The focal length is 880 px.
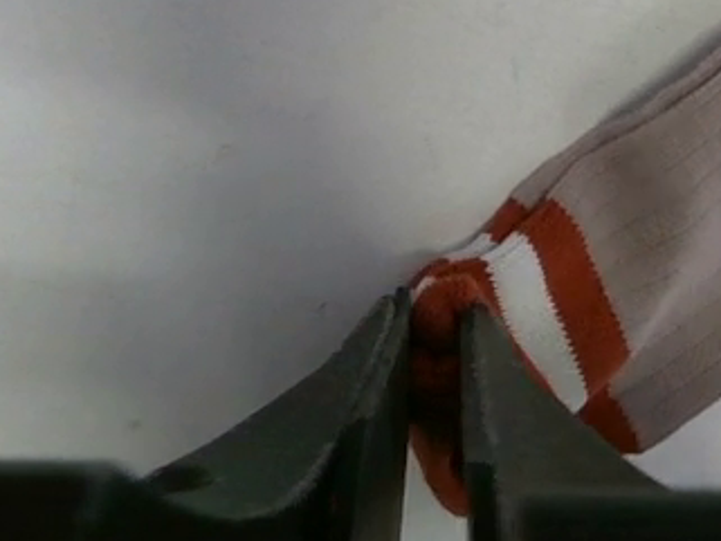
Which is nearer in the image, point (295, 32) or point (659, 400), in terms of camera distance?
point (295, 32)

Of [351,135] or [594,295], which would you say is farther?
[594,295]

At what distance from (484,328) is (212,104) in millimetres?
52

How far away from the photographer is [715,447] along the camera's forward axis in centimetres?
21.7

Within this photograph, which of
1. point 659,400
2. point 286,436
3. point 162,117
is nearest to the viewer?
point 286,436

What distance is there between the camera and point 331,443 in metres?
0.09

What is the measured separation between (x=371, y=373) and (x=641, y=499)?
8.3 cm

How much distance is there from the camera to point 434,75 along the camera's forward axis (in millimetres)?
144

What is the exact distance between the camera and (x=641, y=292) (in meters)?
0.17

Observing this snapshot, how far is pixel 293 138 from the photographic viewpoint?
0.14 metres

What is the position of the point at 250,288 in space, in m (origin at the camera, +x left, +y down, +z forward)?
(0.018, 0.003, 0.149)

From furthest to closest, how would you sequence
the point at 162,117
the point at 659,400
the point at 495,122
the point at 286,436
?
the point at 659,400, the point at 495,122, the point at 162,117, the point at 286,436

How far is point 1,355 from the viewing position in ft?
0.45

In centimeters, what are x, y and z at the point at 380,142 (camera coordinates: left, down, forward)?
(-0.4, -2.1, 14.6)

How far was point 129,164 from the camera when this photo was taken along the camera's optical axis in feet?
0.43

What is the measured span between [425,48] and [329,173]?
0.03m

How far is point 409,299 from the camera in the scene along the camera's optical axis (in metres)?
0.15

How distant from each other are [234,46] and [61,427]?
0.07m

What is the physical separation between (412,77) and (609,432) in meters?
0.09

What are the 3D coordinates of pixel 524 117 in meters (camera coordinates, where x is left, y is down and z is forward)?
(-0.029, -0.027, 0.154)

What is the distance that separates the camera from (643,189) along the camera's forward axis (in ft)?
0.55

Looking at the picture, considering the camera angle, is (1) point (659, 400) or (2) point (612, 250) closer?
(2) point (612, 250)

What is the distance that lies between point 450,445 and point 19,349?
70mm
